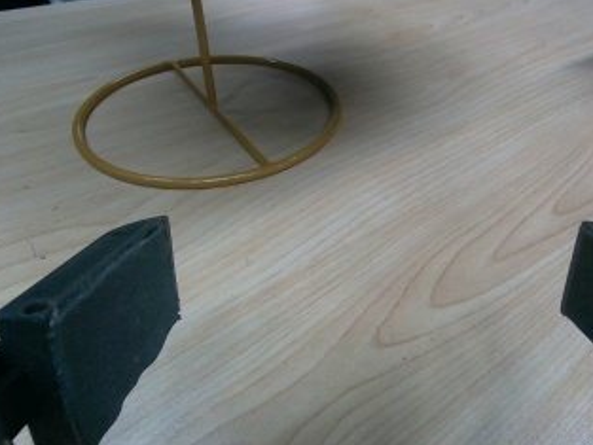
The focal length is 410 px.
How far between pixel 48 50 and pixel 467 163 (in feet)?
1.106

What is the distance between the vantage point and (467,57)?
0.329 meters

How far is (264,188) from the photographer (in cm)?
20.9

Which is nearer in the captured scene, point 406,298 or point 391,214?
point 406,298

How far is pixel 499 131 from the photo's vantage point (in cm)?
24.3

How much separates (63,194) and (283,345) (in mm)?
140

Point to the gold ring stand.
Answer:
(207, 124)

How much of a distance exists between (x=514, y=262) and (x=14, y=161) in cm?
25.7

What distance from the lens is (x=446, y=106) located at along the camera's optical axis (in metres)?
0.269

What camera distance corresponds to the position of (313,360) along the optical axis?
0.138 m

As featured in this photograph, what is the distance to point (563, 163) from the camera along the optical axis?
0.217 m

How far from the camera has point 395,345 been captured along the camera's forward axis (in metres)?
0.141

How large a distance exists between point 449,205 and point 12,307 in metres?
0.177

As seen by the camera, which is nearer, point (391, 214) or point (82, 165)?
point (391, 214)

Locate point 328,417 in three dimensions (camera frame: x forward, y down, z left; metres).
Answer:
(0.124, 0.059, -0.010)

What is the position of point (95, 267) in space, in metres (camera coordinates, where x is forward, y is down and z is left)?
(0.070, 0.007, 0.032)

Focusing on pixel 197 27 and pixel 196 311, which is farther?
pixel 197 27

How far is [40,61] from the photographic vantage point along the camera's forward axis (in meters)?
0.331
